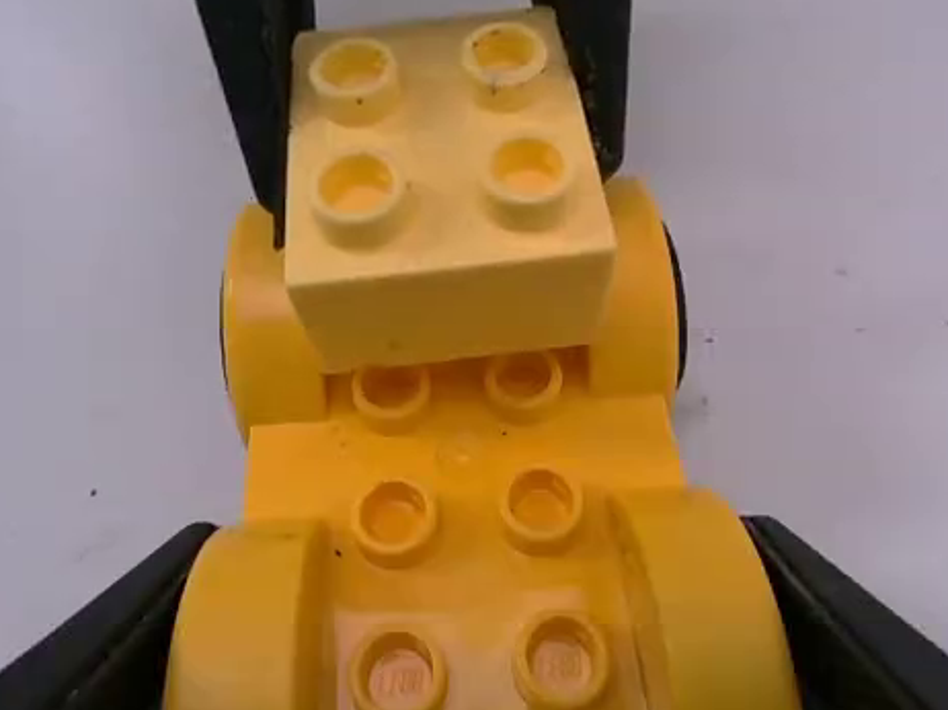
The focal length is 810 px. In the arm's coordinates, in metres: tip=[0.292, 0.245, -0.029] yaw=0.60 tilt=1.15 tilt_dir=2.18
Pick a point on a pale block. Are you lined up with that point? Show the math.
Pale block: pixel (444, 181)
Where the gripper would land if it went straight down: (490, 567)
Error right in the image ≈ -0.004 m
Error up in the image ≈ 0.028 m
Image right, in the arm's axes = (cos(yaw), sin(yaw)) = (cos(0.60), sin(0.60)) = (0.825, 0.565)
Image up, in the arm's axes = (-sin(yaw), cos(yaw)) = (-0.565, 0.825)
Move = error right × image right + error up × image up = -0.004 × (0.825, 0.565) + 0.028 × (-0.565, 0.825) = (-0.019, 0.021) m
Goal = tip + move = (0.292, 0.245) + (-0.019, 0.021) = (0.273, 0.266) m
Distance to move = √((-0.019)² + 0.021²) = 0.028 m
Lined up (within 0.02 m)? 0.028 ≥ 0.02, so no
